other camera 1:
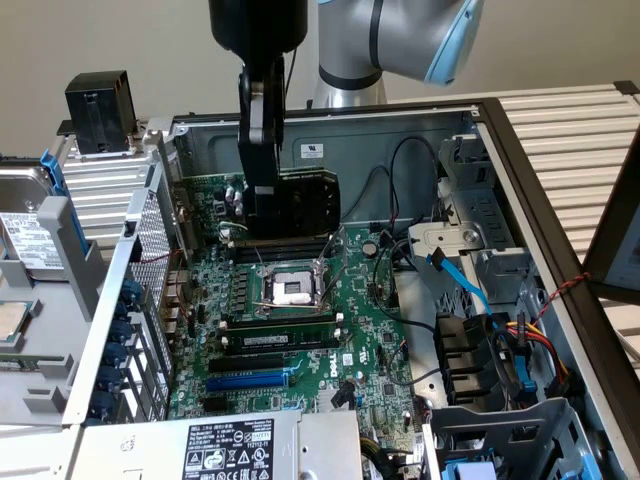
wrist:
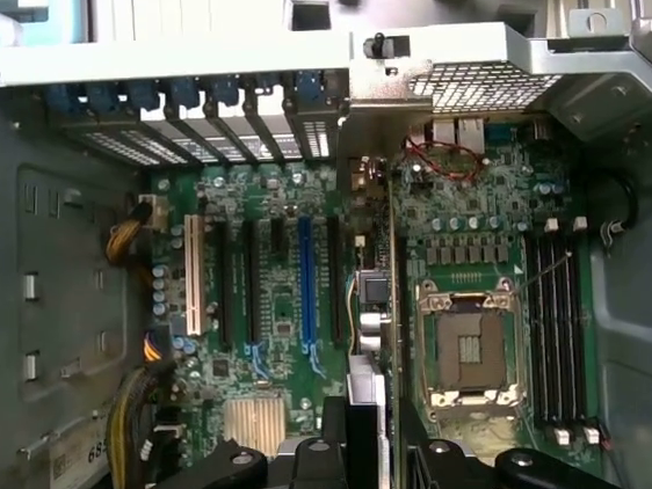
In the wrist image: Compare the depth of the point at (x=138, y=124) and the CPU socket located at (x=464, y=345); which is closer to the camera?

The point at (x=138, y=124).

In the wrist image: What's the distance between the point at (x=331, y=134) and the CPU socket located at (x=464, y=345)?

About 17.9 cm.

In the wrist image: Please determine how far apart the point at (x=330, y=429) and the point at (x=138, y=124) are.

About 19.3 cm.

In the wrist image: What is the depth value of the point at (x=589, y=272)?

About 32.7 cm.

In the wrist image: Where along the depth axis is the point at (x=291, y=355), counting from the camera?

About 33.3 cm.

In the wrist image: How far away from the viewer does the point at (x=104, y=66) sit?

About 19.2 cm.

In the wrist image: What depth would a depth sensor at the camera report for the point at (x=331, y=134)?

About 27.0 cm.

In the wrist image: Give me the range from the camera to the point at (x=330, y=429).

About 11.0 cm.

